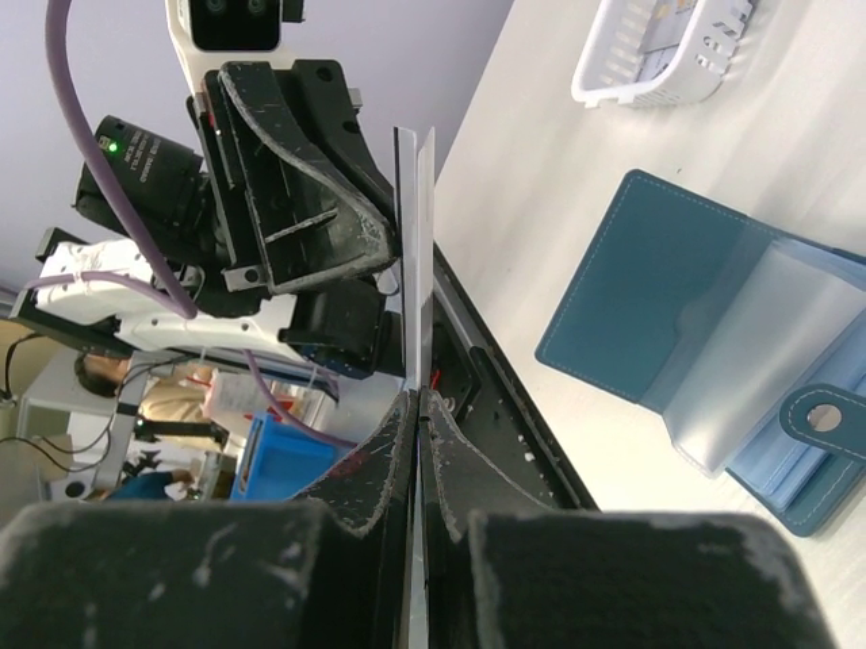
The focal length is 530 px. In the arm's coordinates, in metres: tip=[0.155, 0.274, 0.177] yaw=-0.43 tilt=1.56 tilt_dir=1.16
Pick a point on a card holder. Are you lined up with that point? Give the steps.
Card holder: pixel (678, 277)
Spot straight below the gripper: (773, 494)
Error right in the picture ≈ 0.013 m (measured parallel to the ground, though from here the point appears left of the landing spot)
Error up in the picture ≈ 0.095 m
Picture right, in the arm's axes = (cos(yaw), sin(yaw)) = (cos(-0.43), sin(-0.43)) = (0.909, -0.417)
Picture up, in the arm's axes = (-sin(yaw), cos(yaw)) = (0.417, 0.909)
Move = error right · picture right + error up · picture up = 0.013 · (0.909, -0.417) + 0.095 · (0.417, 0.909) = (0.051, 0.081) m
Goal = tip + move = (0.155, 0.274) + (0.051, 0.081) = (0.206, 0.355) m
Length of the move = √(0.051² + 0.081²) = 0.096 m
Lined up (within 0.02 m)? 0.096 ≥ 0.02, so no
